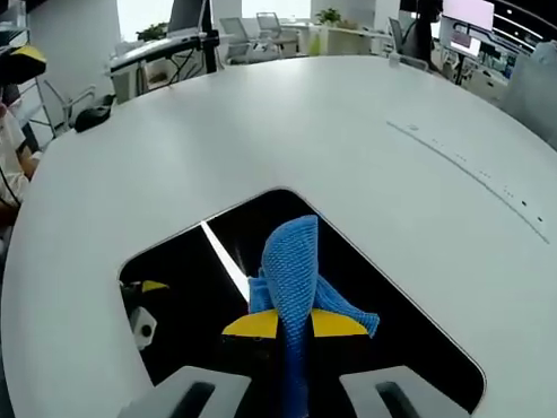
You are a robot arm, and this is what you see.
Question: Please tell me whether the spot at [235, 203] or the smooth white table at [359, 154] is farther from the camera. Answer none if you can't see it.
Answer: The smooth white table at [359, 154]

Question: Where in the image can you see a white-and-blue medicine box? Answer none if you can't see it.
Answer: none

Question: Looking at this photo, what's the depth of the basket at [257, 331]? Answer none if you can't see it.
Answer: none

